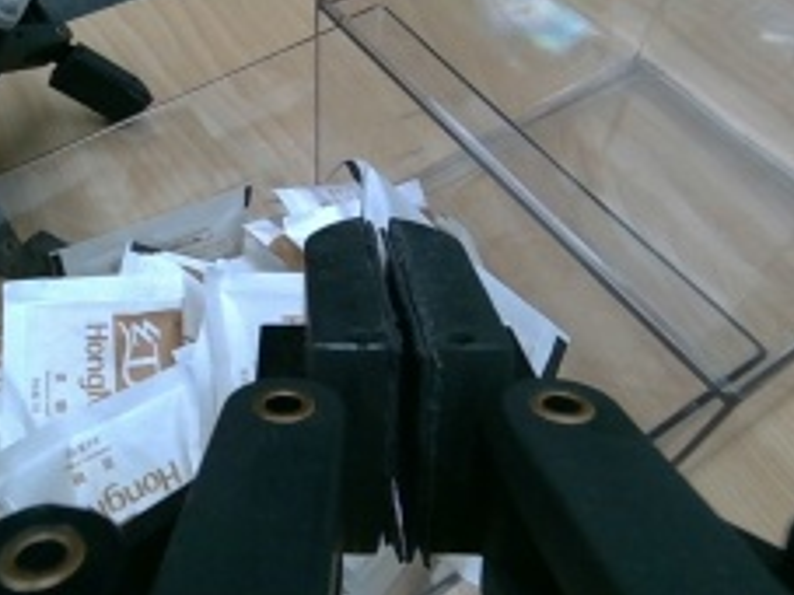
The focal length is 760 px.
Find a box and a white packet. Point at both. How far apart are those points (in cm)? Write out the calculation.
Box: pixel (701, 85), depth: about 35.5 cm
White packet: pixel (92, 330), depth: about 20.9 cm
Difference across the image: about 26.2 cm
Depth difference = 35.5 - 20.9 = 14.6 cm
Straight-line distance = sqrt(difference across the image^2 + depth difference^2) = sqrt(26.2^2 + 14.6^2) = 30.0 cm
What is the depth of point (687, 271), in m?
0.298
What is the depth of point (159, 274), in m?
0.224
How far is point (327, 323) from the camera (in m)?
0.082
